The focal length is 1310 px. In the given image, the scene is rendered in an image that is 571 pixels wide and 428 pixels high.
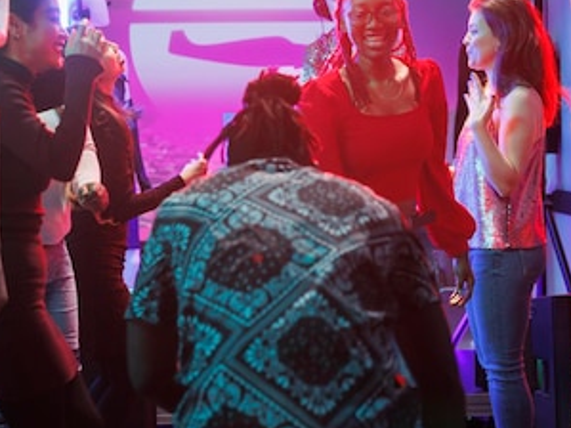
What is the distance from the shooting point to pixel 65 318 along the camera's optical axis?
344cm

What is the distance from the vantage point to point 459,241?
11.3 feet

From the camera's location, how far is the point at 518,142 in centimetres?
371

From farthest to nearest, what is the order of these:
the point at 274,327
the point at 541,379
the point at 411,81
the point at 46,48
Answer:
the point at 541,379 > the point at 411,81 > the point at 46,48 > the point at 274,327

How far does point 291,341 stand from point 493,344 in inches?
79.0

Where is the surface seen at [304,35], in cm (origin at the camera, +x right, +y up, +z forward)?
(14, 129, 940)

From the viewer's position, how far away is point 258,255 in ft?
6.15

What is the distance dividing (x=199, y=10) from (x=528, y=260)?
19.7 ft

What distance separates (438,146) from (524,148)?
49cm

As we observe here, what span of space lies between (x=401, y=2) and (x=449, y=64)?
20.9ft

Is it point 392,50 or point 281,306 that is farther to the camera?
point 392,50

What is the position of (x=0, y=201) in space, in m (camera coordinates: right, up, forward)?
(-0.58, 0.03, 2.66)

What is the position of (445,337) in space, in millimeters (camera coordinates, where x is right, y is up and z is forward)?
(250, -192, 2051)

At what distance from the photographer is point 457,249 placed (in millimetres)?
3442

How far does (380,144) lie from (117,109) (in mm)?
905

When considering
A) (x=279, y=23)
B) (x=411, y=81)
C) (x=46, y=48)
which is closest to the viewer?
(x=46, y=48)

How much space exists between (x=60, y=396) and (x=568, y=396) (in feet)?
7.60

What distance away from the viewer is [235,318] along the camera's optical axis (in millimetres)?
1873

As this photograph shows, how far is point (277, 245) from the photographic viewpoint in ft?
6.16

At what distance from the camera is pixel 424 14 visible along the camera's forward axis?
952 centimetres

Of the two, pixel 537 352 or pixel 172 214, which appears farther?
pixel 537 352

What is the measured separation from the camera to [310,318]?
6.09 ft

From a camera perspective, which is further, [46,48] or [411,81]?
[411,81]
